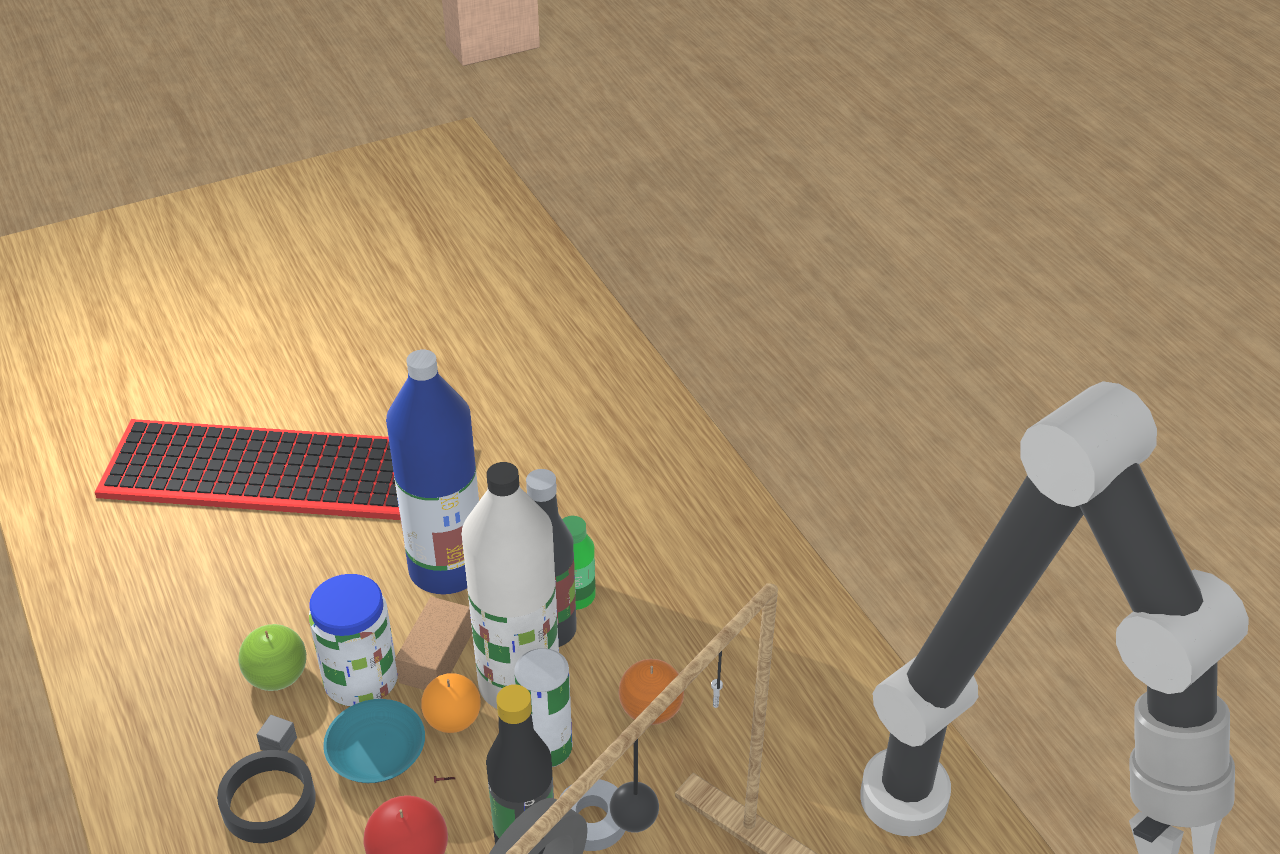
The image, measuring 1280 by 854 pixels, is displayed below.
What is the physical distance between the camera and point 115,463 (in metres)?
1.874

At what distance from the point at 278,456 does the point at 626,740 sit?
2.840ft

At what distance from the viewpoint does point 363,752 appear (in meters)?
1.581

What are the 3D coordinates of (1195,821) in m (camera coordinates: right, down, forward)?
(0.426, 0.303, 1.184)

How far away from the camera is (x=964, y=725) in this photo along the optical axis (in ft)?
8.375

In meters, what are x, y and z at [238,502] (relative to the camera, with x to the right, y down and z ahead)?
(-0.476, 0.090, 1.830)

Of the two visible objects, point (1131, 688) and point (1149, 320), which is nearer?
point (1131, 688)

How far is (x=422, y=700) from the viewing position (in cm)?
158.6

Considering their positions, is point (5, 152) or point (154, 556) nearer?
point (154, 556)

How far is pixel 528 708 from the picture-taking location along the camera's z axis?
53.14 inches

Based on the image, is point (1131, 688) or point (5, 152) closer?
point (1131, 688)

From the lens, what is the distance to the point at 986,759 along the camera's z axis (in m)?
2.503

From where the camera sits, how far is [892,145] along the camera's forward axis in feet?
12.595

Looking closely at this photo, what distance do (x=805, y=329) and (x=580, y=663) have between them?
175.3cm

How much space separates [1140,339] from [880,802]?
2045mm

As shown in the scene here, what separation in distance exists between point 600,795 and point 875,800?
27.0 centimetres

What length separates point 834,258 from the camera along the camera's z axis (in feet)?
11.466
